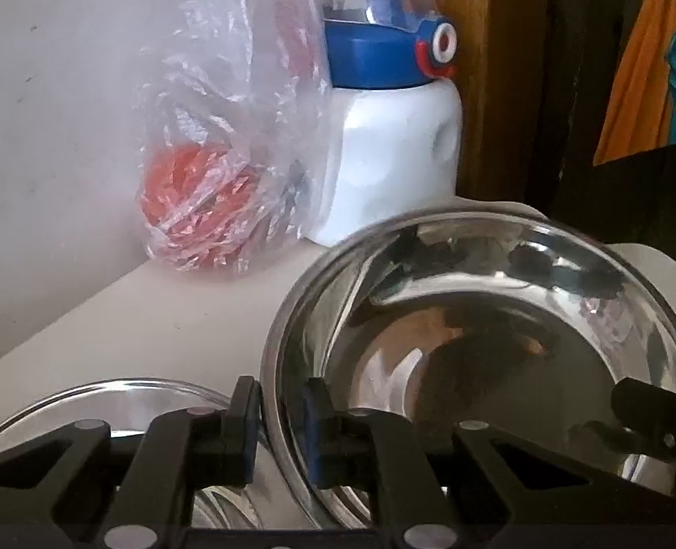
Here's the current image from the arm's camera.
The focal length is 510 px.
Q: Which is at a greater distance from the camera, point (434, 490) or point (579, 52)?
A: Point (579, 52).
Q: How far from the camera would you say point (495, 183) is? No need to be exact.
A: About 0.42 metres.
Q: What distance is point (546, 517) from the camera at? No need to be exact.
A: About 0.06 metres.
Q: Can you tell me whether point (57, 405) or point (131, 225) is closer to the camera?
A: Point (57, 405).
Q: Camera distance of point (146, 463)? No need to be exact.
A: About 0.08 metres.
